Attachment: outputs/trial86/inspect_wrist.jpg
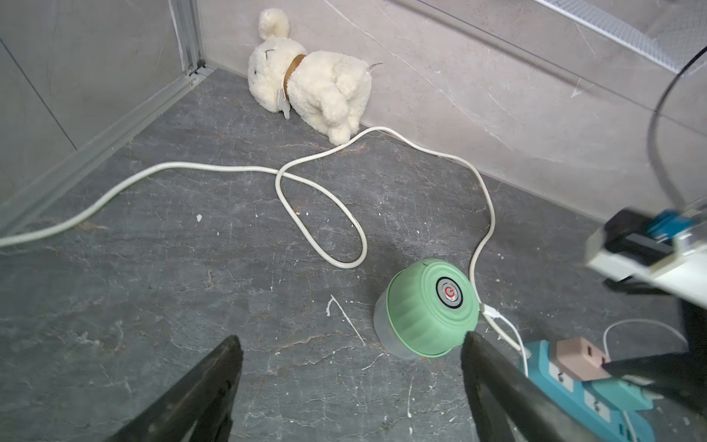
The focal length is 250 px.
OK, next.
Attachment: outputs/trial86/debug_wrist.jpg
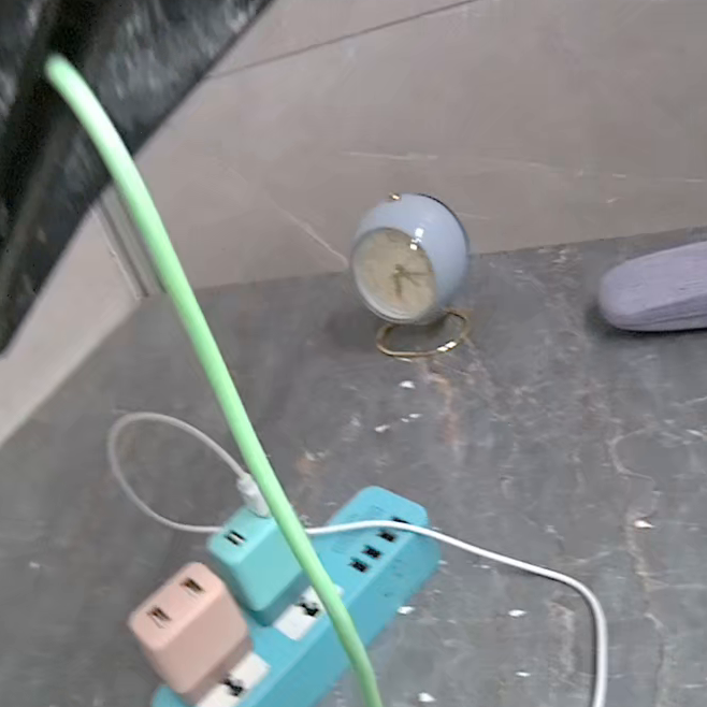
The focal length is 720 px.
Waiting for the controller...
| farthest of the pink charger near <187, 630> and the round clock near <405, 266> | round clock |
